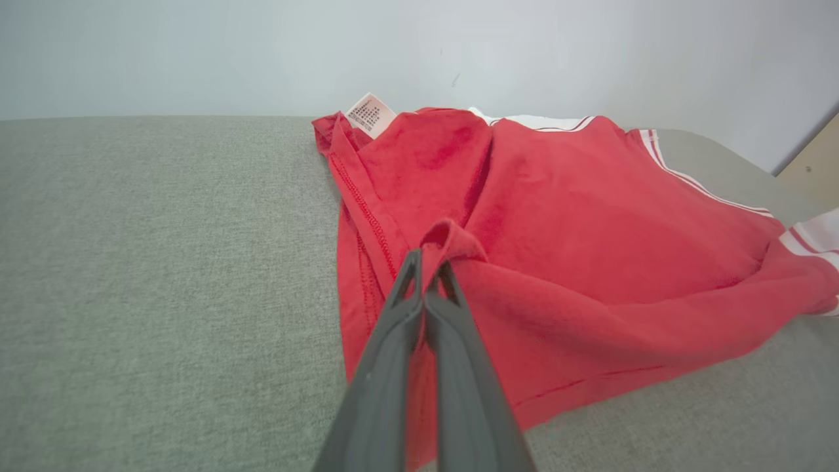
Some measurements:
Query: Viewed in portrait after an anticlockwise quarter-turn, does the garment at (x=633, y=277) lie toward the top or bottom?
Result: Top.
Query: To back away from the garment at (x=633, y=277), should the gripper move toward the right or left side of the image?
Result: Left.
